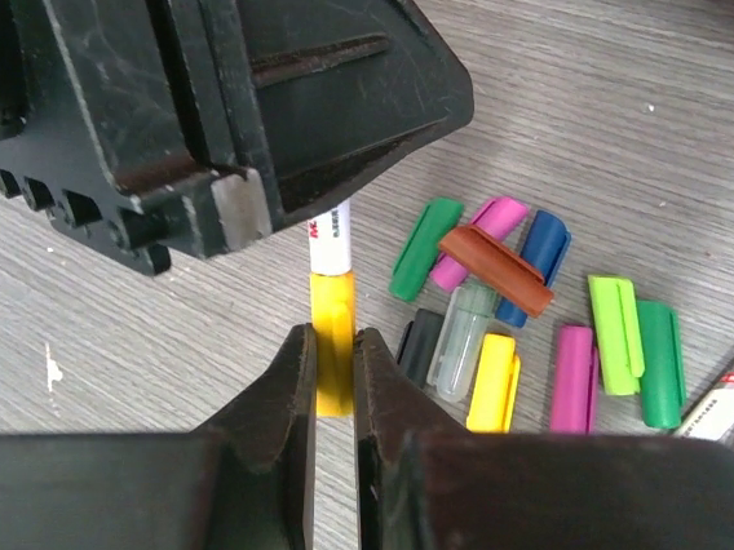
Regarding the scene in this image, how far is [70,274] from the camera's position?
267 mm

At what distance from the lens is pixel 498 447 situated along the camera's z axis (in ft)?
0.112

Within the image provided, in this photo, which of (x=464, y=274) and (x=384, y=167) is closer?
(x=384, y=167)

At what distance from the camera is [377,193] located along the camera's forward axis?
22.7 centimetres

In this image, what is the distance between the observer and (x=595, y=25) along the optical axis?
0.210 metres

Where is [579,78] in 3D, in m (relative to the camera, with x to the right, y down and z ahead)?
(0.079, -0.073, 0.210)

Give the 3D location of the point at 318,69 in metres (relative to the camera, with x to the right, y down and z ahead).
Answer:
(-0.009, -0.037, 0.101)

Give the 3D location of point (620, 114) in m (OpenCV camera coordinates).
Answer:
(0.092, -0.058, 0.205)

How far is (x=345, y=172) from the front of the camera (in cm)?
10.9

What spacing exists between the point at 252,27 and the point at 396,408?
0.067 metres

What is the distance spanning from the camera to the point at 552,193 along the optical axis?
208mm

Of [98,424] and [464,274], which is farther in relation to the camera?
[98,424]

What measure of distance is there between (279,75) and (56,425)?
0.238 m

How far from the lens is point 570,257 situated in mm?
204

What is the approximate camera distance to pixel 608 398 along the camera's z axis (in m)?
0.196

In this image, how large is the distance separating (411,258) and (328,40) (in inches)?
4.55

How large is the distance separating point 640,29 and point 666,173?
5.5 cm

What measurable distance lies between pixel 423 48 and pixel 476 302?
103 millimetres

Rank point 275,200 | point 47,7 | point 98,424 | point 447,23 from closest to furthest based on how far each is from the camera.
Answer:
point 47,7 → point 275,200 → point 447,23 → point 98,424

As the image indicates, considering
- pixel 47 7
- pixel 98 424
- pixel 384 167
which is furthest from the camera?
pixel 98 424

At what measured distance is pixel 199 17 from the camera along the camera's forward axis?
0.229 ft

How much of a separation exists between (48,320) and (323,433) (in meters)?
0.152

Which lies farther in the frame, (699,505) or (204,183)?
(204,183)
